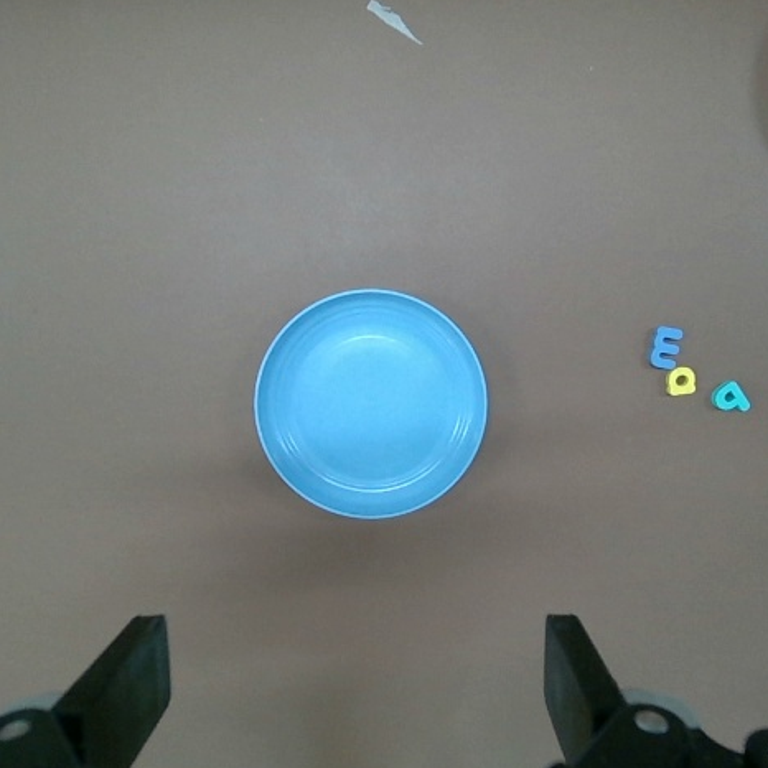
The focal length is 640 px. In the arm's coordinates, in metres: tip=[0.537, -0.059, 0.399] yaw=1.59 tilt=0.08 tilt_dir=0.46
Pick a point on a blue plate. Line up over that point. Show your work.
Blue plate: pixel (369, 389)
Spot straight below the gripper: (371, 387)
Error right in the image ~ -0.001 m
Error up in the image ~ -0.002 m
Image right, in the arm's axes = (cos(yaw), sin(yaw)) = (cos(1.59), sin(1.59)) = (-0.019, 1.000)
Image up, in the arm's axes = (-sin(yaw), cos(yaw)) = (-1.000, -0.019)
Move = error right * image right + error up * image up = -0.001 * (-0.019, 1.000) + (-0.002) * (-1.000, -0.019) = (0.002, -0.001) m
New position = tip + move = (0.537, -0.059) + (0.002, -0.001) = (0.539, -0.060) m
Length of the move = sqrt(0.002**2 + (-0.001)**2) = 0.002 m
Lined up already (within 0.02 m)? 0.002 < 0.02, so yes
